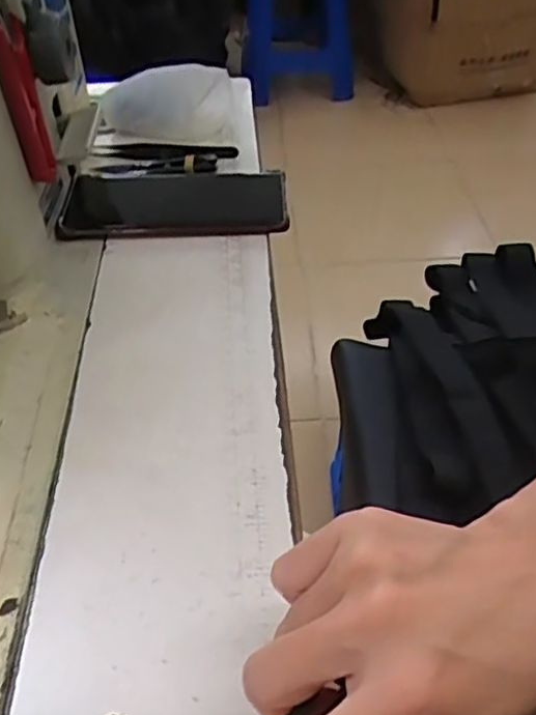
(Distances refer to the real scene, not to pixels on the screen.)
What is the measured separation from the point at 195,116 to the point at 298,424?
0.837 metres

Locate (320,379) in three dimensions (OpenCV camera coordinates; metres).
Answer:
(0.106, 0.045, 1.341)

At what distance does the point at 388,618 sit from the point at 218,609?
10.9cm

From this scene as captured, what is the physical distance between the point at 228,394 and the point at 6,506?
0.126 m

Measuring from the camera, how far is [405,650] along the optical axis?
18.8 centimetres

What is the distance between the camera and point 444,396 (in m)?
0.883

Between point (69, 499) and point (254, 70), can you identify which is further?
point (254, 70)

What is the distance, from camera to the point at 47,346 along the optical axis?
392mm

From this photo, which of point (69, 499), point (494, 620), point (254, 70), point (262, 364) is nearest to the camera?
point (494, 620)

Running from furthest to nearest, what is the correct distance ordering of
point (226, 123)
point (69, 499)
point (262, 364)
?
point (226, 123) → point (262, 364) → point (69, 499)

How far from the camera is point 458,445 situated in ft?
2.663

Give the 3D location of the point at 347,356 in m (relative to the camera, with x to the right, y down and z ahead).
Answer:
(0.121, -0.001, 1.010)

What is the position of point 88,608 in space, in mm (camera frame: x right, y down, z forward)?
(-76, 107, 283)

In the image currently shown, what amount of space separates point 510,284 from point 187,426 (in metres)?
0.945

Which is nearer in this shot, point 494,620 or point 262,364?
point 494,620

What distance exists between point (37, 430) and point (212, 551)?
0.119 meters

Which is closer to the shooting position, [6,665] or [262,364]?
[6,665]

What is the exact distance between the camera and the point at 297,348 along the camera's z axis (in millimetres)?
1409

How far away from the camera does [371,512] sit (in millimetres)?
229

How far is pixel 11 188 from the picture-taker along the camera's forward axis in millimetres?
406

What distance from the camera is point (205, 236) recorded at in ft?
1.524

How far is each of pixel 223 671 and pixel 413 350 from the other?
0.757 metres

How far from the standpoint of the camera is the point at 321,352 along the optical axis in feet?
4.634
